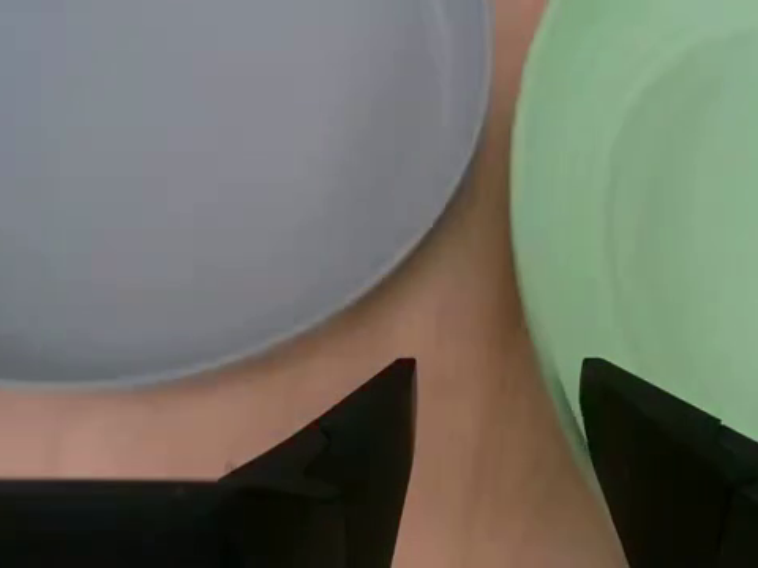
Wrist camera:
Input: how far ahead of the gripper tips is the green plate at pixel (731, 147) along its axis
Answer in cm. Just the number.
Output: 6.8
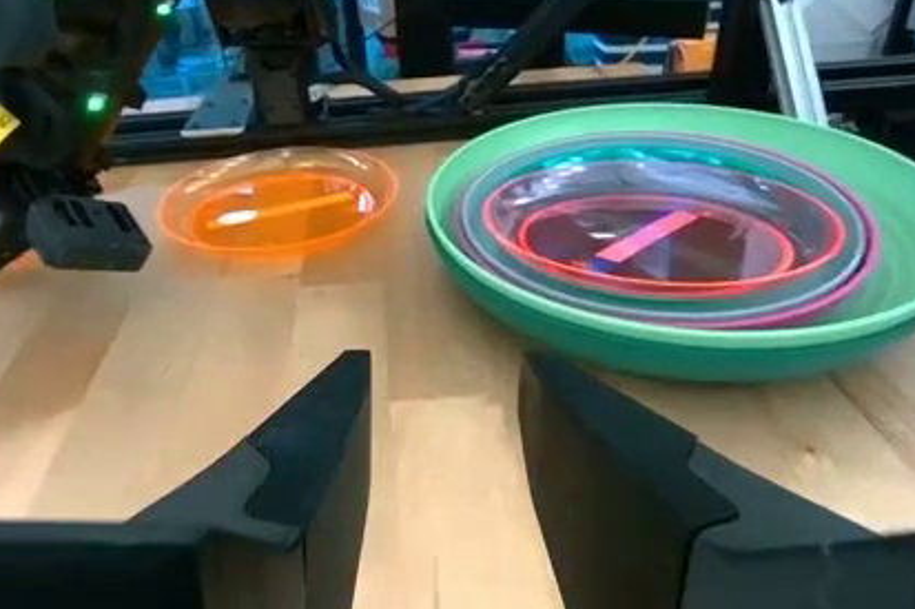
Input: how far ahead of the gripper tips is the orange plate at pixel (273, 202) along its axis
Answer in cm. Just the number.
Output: 37.4
